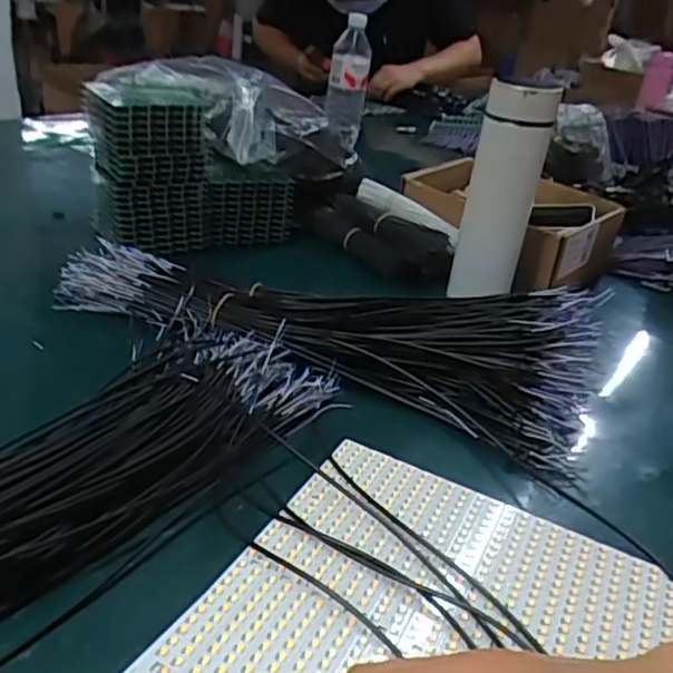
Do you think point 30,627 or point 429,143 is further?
point 429,143

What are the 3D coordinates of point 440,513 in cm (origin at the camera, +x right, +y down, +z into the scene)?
(6.0, 10.2, 38.0)

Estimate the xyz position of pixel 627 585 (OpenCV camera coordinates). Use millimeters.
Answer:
(154, 132, 348)

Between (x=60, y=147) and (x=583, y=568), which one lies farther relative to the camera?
(x=60, y=147)

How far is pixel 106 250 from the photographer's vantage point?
2.072 ft

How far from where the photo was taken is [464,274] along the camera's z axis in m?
0.786

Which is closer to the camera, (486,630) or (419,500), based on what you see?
(486,630)

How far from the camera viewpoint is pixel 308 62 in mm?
2210

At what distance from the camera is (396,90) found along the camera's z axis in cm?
211.4

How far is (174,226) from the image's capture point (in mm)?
729

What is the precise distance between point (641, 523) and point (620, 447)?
0.075 m

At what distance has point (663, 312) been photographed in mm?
731

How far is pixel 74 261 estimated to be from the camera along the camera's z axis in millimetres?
618

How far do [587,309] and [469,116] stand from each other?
121.3cm

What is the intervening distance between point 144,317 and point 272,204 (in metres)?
0.265

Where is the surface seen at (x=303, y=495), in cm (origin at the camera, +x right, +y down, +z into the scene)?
(-1.9, 9.3, 38.3)

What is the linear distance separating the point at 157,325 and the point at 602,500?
38.8 cm

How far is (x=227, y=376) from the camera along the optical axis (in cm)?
48.1

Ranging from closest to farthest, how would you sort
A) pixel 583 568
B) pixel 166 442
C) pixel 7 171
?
pixel 583 568 < pixel 166 442 < pixel 7 171

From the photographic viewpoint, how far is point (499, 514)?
1.255 ft

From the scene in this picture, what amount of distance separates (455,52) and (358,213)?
156.4 cm

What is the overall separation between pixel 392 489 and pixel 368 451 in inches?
1.42

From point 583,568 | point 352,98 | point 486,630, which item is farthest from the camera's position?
point 352,98
